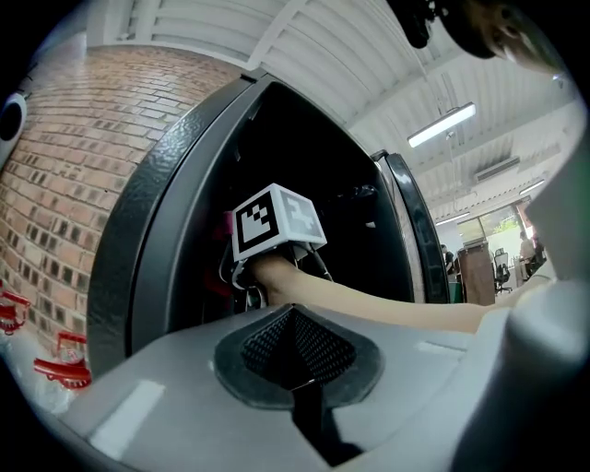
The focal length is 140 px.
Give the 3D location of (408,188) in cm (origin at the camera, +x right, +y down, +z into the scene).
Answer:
(25.6, -10.3, 25.5)

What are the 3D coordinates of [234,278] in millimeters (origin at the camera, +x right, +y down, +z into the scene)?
(-64, 47, 133)

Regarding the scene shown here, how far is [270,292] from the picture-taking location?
0.482 ft

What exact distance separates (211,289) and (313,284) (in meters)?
0.191

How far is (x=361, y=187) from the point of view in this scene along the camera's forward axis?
11.95 inches

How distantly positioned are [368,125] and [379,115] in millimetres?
218

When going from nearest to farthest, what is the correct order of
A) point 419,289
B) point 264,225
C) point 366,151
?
1. point 264,225
2. point 419,289
3. point 366,151

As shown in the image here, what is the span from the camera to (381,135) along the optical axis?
5.471 ft

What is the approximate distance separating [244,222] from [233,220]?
0.068ft

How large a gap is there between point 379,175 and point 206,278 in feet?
1.469

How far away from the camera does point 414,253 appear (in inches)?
8.72

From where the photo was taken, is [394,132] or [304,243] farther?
[394,132]

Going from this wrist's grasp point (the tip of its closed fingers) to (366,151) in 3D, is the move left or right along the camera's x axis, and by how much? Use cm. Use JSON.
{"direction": "right", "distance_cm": 16.4}

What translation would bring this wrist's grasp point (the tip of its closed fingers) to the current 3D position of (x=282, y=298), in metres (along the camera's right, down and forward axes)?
(-0.022, 0.015, 0.028)

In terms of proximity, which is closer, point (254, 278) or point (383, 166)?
point (254, 278)

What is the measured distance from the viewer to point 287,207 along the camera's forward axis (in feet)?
0.426

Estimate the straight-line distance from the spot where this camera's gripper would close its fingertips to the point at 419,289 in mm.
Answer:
244

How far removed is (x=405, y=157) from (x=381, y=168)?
2693 millimetres

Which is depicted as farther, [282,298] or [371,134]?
[371,134]

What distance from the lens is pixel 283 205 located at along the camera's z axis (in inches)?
5.04

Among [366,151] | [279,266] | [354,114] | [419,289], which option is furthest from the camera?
[354,114]

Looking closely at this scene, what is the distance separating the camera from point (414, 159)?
195.6 centimetres

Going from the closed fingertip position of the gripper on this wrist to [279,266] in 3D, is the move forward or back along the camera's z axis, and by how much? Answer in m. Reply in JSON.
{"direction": "forward", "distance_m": 0.040}

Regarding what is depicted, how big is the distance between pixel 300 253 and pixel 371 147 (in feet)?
8.416

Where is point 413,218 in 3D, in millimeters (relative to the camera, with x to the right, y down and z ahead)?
(243, -33, 235)

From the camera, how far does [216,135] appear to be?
0.210ft

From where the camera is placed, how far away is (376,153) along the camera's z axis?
0.323 metres
